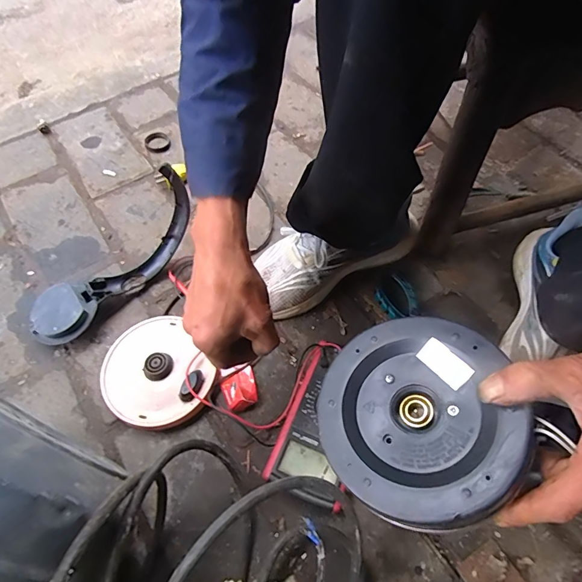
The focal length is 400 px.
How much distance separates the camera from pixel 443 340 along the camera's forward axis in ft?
1.051

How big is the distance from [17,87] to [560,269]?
4.752ft

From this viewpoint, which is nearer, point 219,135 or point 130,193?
point 219,135

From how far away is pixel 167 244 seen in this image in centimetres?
59.0

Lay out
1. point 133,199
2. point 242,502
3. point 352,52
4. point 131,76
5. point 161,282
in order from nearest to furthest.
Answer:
point 352,52 → point 242,502 → point 161,282 → point 133,199 → point 131,76

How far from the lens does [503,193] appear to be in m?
0.695

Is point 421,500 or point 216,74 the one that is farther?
point 216,74

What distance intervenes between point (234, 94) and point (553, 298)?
1.224ft

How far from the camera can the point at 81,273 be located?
61.6cm

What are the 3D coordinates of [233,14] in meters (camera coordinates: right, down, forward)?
(-0.044, -0.212, 0.307)

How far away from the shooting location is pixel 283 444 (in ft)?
1.477

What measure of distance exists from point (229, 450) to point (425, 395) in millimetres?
271

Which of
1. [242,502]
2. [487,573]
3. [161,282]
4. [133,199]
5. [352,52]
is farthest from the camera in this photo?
[133,199]

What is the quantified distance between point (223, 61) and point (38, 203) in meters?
0.536

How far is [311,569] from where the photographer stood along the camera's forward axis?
415 mm

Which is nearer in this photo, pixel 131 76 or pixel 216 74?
pixel 216 74

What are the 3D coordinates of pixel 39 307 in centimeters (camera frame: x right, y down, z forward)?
(-33.8, 2.2, 54.0)

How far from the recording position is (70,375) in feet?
1.743

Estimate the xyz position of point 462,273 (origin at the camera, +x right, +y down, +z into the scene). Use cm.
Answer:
(26.1, -2.7, 61.1)

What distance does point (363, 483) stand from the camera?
28.3 centimetres

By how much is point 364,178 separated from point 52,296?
0.446 meters

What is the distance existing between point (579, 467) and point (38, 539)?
34.7 cm

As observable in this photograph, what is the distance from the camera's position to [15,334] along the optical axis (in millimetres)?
567
